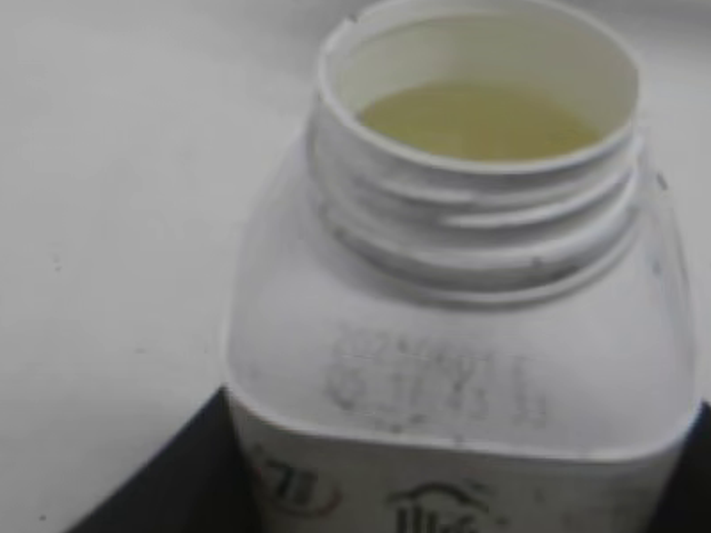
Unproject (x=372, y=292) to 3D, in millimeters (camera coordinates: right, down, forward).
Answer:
(2, 3, 89)

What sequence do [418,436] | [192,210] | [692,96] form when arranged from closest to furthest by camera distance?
[418,436]
[192,210]
[692,96]

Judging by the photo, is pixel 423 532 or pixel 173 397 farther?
pixel 173 397

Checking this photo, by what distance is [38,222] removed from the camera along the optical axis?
0.25m

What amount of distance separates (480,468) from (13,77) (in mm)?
257

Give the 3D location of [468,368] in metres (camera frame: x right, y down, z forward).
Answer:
(0.011, 0.010, 0.087)

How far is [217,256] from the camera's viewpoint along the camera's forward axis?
0.24 metres

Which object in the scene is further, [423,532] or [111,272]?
[111,272]

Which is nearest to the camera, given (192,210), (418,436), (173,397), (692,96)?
(418,436)

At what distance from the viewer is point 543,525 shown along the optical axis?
0.09m

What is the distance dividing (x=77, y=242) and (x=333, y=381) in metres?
0.17

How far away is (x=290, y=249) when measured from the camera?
94mm

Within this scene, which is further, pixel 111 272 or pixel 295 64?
pixel 295 64

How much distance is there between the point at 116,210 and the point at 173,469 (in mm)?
169

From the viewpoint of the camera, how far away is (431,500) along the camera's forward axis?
0.306ft

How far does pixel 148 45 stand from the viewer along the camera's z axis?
1.024 feet

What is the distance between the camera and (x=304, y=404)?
8.9 centimetres

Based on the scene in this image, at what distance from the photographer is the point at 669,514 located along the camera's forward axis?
0.10 m

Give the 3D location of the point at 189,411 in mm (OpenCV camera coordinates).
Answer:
(-38, 33, 209)

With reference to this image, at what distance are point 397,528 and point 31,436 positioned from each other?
0.428 feet

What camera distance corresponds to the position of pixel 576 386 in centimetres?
8.7

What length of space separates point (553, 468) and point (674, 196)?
195mm
